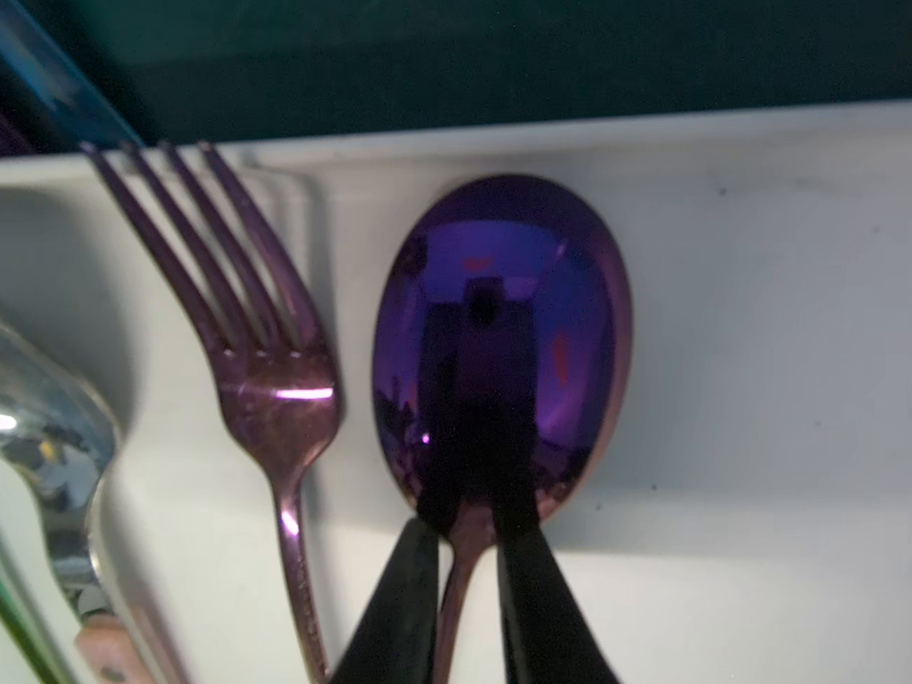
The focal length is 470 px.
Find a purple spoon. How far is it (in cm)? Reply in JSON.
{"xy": [504, 325], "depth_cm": 7.3}
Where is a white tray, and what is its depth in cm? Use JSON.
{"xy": [840, 541], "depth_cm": 9.5}
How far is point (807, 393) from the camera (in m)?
0.085
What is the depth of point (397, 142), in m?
0.072
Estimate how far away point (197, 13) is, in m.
0.075
